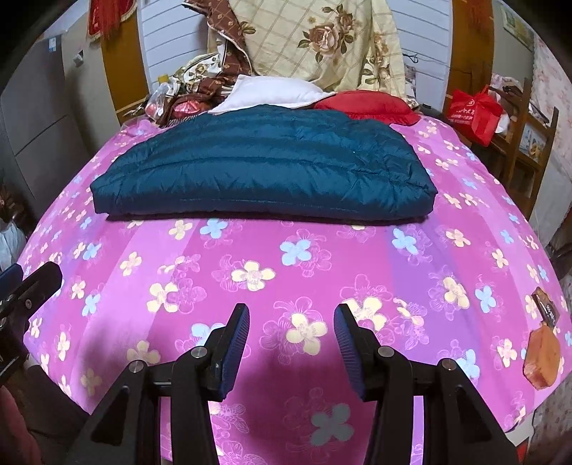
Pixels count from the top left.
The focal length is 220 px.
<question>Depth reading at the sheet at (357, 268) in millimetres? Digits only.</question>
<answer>235</answer>
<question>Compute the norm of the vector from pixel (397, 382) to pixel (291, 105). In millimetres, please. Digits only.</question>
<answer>759</answer>
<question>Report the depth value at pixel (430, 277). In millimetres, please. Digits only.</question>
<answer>219</answer>
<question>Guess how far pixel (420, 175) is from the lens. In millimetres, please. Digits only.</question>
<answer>237</answer>
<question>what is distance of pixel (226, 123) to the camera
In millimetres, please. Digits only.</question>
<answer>306</answer>
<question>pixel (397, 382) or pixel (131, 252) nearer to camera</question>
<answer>pixel (397, 382)</answer>
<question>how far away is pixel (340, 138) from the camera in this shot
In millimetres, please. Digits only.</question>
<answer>283</answer>
